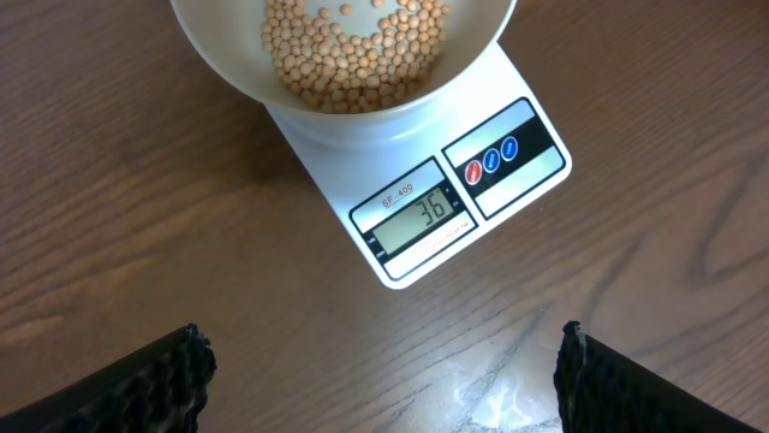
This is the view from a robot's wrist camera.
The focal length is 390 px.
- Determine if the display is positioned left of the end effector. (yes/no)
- No.
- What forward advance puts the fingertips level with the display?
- I'd say 15.9 centimetres.
